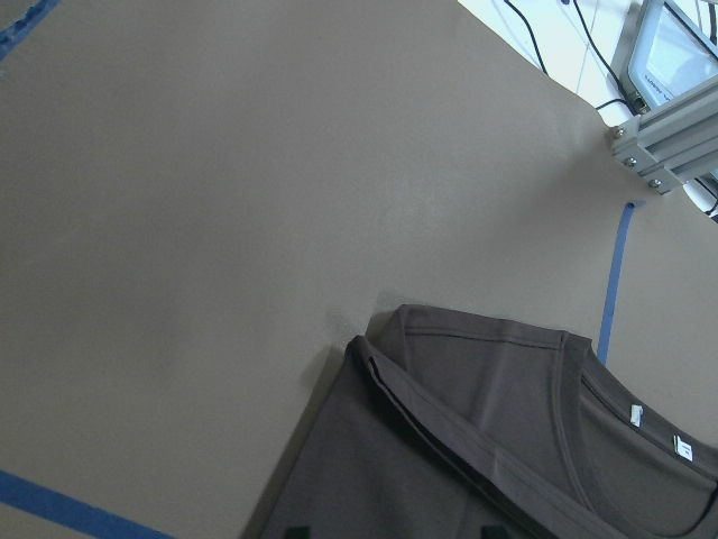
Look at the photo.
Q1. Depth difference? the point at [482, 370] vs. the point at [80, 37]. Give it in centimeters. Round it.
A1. 6 cm

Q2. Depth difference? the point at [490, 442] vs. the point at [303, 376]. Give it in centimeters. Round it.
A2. 4 cm

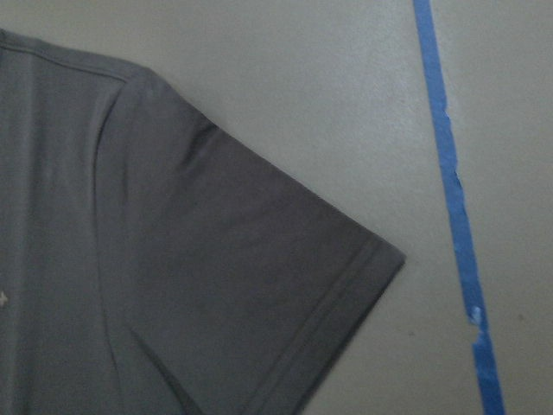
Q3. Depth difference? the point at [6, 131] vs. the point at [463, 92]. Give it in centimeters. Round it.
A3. 5 cm

